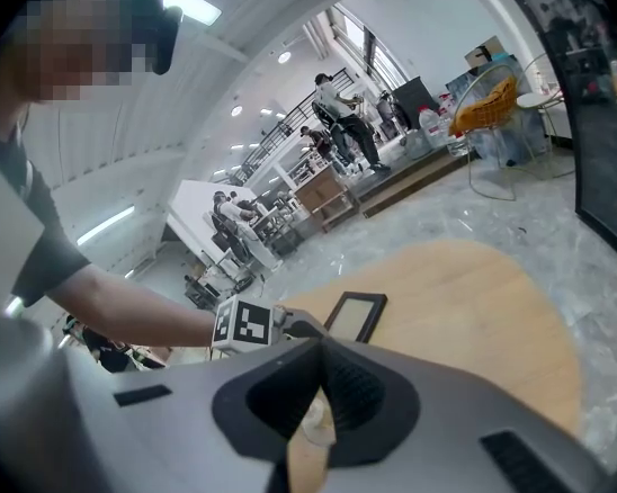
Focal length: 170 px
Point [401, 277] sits 0.32m from the camera.
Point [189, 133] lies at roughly 2.38m from the camera.
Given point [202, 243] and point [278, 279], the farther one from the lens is point [202, 243].
